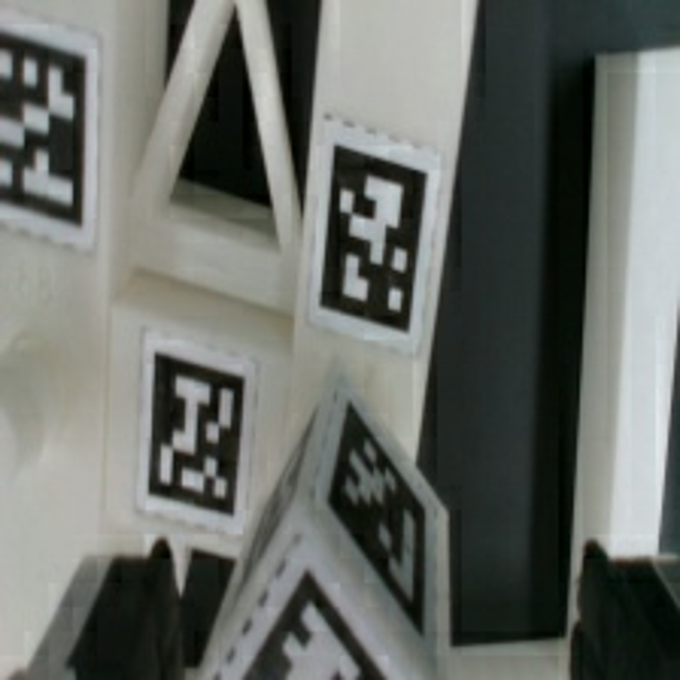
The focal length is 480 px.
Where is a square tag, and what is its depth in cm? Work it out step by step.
Location: (195, 402)
Opposite edges: (142, 430), (254, 435)
Size in the image = sqrt((254 - 142)**2 + (435 - 430)**2) = 112 px
True size ~ 2.5 cm
Distance from the camera = focal length * true size / size in the image = 480 * 2.5 / 112 = 10.7 cm
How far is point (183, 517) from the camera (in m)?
0.114
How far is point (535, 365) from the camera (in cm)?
21.4
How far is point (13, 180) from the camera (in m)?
0.100
